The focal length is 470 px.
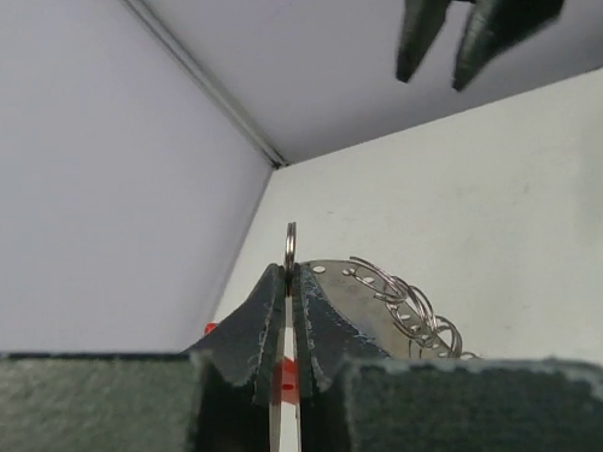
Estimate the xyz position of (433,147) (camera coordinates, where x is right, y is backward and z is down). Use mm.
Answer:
(218, -784, -130)

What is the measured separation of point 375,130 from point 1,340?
28.64 inches

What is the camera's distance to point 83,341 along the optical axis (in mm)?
702

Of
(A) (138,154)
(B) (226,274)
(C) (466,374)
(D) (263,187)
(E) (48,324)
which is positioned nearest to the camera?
(C) (466,374)

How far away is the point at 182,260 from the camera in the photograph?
86.7 centimetres

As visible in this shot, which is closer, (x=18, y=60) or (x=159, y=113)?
(x=18, y=60)

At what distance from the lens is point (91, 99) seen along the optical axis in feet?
2.54

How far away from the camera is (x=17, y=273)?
2.124 ft

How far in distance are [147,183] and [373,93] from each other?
0.44 meters

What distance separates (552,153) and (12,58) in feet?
2.57

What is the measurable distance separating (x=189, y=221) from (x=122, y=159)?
0.17m

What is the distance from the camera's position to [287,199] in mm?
955

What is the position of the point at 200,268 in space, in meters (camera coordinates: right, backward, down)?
(-0.191, -0.897, 0.080)

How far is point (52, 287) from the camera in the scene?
0.68 metres

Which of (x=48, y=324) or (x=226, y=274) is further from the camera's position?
(x=226, y=274)

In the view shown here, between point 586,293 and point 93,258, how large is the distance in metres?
0.67

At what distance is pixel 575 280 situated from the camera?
0.52m

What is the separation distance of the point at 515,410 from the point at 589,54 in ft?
2.81

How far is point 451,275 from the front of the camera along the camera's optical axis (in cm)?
61.3

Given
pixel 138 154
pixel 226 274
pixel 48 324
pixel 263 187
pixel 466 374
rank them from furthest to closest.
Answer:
pixel 263 187
pixel 226 274
pixel 138 154
pixel 48 324
pixel 466 374

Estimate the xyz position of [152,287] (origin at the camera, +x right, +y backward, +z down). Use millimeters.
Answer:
(-256, -809, 105)

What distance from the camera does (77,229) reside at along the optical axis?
72.4cm
